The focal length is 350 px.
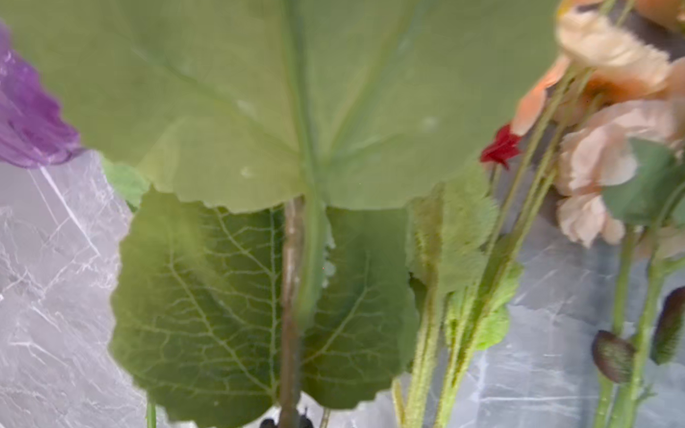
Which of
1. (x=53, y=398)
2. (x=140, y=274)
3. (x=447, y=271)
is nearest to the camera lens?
(x=140, y=274)

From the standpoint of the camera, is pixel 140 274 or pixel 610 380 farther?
pixel 610 380

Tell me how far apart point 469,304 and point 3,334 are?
284mm

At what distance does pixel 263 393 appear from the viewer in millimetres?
75

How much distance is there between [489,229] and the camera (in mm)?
164

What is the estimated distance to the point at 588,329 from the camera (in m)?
0.219

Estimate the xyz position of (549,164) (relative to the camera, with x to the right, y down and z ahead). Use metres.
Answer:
(0.114, -0.025, 0.223)

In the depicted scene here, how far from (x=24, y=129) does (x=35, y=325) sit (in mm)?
115

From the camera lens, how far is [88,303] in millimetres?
198

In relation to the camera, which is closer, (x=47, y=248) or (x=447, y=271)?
(x=447, y=271)

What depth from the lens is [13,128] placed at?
0.555ft

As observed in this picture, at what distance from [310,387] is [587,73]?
238mm

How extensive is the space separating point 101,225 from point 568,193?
0.280m

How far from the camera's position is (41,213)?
20.6 cm

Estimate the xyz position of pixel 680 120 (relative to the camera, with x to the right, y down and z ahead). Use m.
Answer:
(0.152, -0.039, 0.191)

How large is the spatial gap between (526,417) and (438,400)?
0.055 m

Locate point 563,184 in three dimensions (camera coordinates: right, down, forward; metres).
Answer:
(0.119, -0.014, 0.216)

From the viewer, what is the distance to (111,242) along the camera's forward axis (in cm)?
20.6

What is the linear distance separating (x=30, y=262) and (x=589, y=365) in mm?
345

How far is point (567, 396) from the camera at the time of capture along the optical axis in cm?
21.1

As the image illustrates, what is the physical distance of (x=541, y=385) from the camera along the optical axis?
211 millimetres

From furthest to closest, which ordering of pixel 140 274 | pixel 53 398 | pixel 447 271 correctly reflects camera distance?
pixel 53 398, pixel 447 271, pixel 140 274
